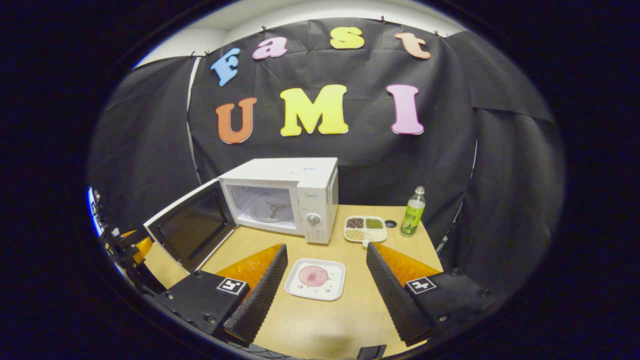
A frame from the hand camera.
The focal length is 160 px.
how far away is the green bottle at pixel (413, 212) from the point at (346, 169)
(Unit: centimetres) Return JSON.
=> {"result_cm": 41.7}
Can you see whether the green bottle at pixel (413, 212) or the point at (346, 169) is farther from the camera? Return JSON.
=> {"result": "point at (346, 169)"}
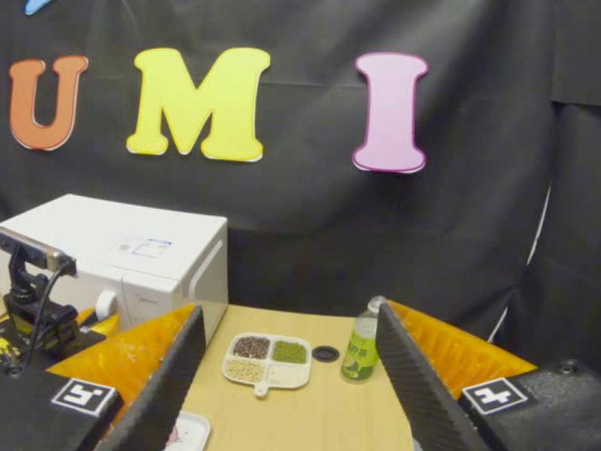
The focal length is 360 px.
how far away is the green bottle at pixel (360, 342) from the point at (262, 259)
(Unit: centimetres) Return JSON.
=> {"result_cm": 38.7}
Can you see whether the microwave at pixel (135, 255) or the point at (285, 47) is farther from the camera? Return JSON.
=> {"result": "point at (285, 47)"}
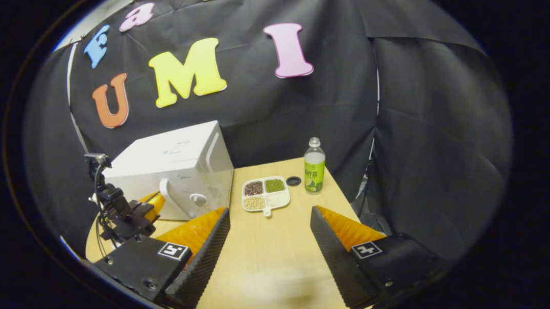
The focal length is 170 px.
how far away is the green-labelled bottle at pixel (314, 166) from the microwave at pixel (176, 169)
(Unit: centimetres) Return JSON.
=> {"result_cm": 35.7}
Can you see whether the microwave at pixel (176, 169) or the dark cap at pixel (293, 180) is farther from the camera? Return JSON.
=> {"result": "dark cap"}
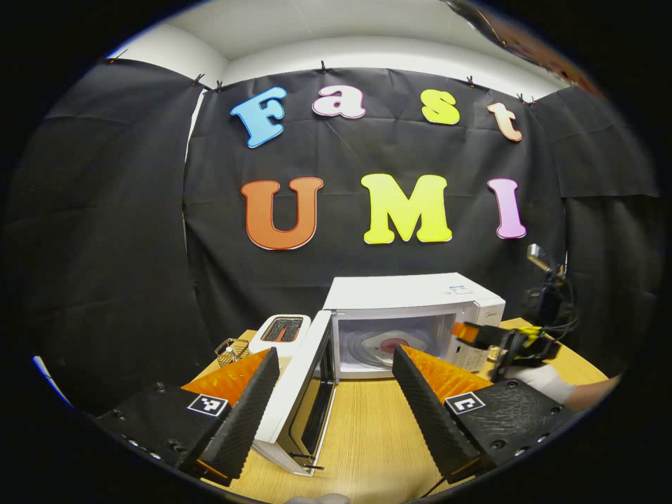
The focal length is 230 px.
how far away is the white microwave at pixel (413, 297) from the white toaster at pixel (280, 332)
(Unit: centimetres) Return JSON.
=> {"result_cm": 30.4}
Can you see whether the point at (175, 293) or the white toaster at pixel (280, 332) is farther from the camera? Return JSON.
=> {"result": "point at (175, 293)"}
